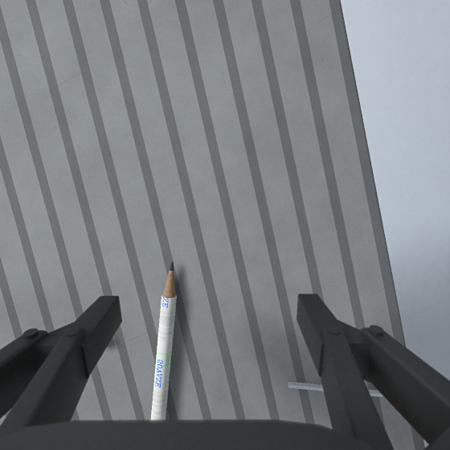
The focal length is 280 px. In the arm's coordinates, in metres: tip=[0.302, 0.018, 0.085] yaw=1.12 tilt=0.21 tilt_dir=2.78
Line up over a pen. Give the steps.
Pen: at (164, 348)
Where the gripper would land: (217, 272)
Error right in the image ≈ -0.037 m
Error up in the image ≈ -0.050 m
Image right, in the arm's axes = (cos(yaw), sin(yaw)) = (cos(1.12), sin(1.12)) = (0.436, 0.900)
Image up, in the arm's axes = (-sin(yaw), cos(yaw)) = (-0.900, 0.436)
Move = error right * image right + error up * image up = -0.037 * (0.436, 0.900) + (-0.050) * (-0.900, 0.436) = (0.029, -0.055) m
Target = tip + move = (0.302, 0.018) + (0.029, -0.055) = (0.331, -0.037) m
Length of the move = sqrt(0.029^2 + (-0.055)^2) = 0.062 m
Lined up already (within 0.02 m)? 0.062 >= 0.02, so no
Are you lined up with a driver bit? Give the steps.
Driver bit: at (319, 387)
Where the gripper would land: (217, 272)
Error right in the image ≈ 0.071 m
Error up in the image ≈ -0.083 m
Image right, in the arm's axes = (cos(yaw), sin(yaw)) = (cos(1.12), sin(1.12)) = (0.436, 0.900)
Image up, in the arm's axes = (-sin(yaw), cos(yaw)) = (-0.900, 0.436)
Move = error right * image right + error up * image up = 0.071 * (0.436, 0.900) + (-0.083) * (-0.900, 0.436) = (0.106, 0.028) m
Target = tip + move = (0.302, 0.018) + (0.106, 0.028) = (0.408, 0.046) m
Length of the move = sqrt(0.106^2 + 0.028^2) = 0.110 m
Lined up (within 0.02 m)? 0.110 >= 0.02, so no
